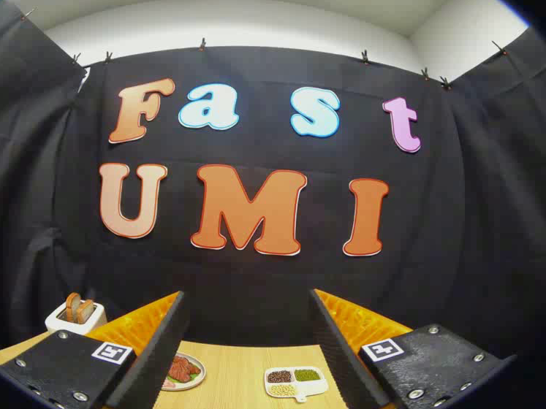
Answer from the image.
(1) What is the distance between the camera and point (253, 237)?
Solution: From the viewpoint of this photo, point (253, 237) is 747 mm away.
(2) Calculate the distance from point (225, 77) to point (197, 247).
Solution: In the real scene, point (225, 77) and point (197, 247) are separated by 707 mm, point to point.
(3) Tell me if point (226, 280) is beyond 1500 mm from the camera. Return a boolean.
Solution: False
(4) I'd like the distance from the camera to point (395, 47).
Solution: Point (395, 47) lies at roughly 860 mm from the camera.
